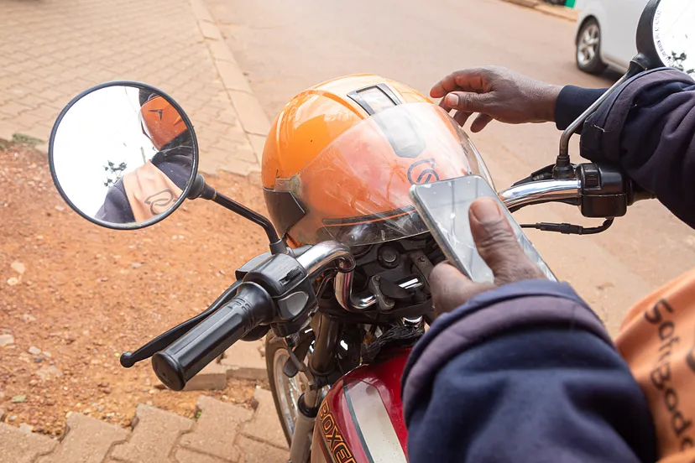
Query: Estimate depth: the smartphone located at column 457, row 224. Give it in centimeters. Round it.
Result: approx. 79 cm
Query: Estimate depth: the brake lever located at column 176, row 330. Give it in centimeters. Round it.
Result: approx. 80 cm
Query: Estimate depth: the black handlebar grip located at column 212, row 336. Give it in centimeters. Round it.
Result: approx. 76 cm
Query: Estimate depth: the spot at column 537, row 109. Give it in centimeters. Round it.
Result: approx. 115 cm
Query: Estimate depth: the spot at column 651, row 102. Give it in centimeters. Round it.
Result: approx. 102 cm
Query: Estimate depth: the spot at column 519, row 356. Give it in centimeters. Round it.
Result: approx. 66 cm
